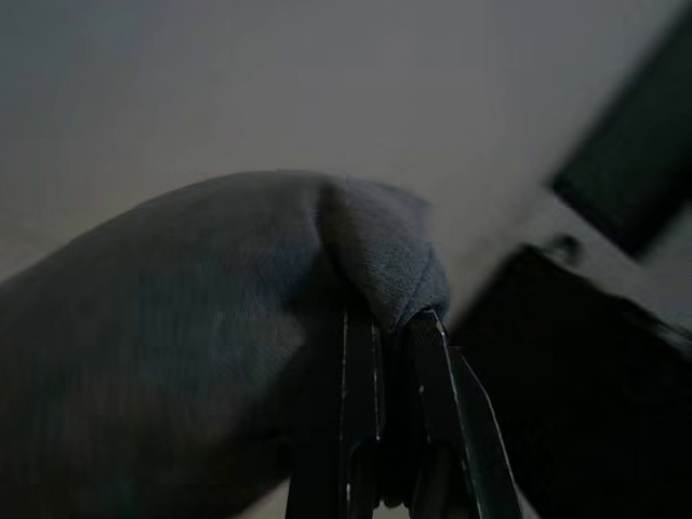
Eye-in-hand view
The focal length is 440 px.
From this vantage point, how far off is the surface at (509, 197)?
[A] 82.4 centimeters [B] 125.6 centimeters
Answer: [A]
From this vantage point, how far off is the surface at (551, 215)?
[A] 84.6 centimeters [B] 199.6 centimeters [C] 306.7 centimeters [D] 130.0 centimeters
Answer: [A]
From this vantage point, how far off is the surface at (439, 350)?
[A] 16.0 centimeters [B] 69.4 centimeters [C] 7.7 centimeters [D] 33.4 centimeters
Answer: [C]
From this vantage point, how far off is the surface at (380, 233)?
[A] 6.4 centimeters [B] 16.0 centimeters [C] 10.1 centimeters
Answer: [C]
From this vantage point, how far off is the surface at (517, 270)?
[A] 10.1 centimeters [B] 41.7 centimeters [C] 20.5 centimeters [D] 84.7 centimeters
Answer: [D]
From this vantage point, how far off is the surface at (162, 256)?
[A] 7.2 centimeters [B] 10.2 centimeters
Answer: [B]
